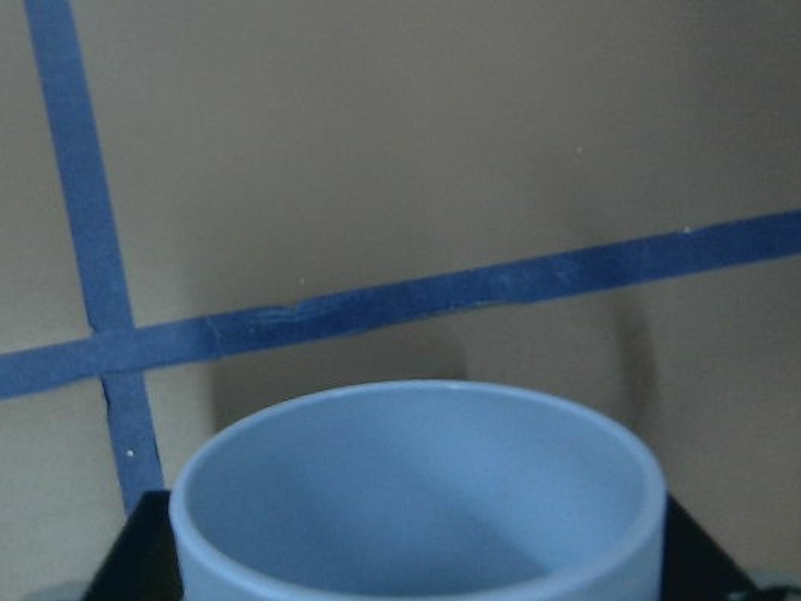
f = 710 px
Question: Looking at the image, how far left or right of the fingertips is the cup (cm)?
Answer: Looks like 0.2 centimetres to the right.

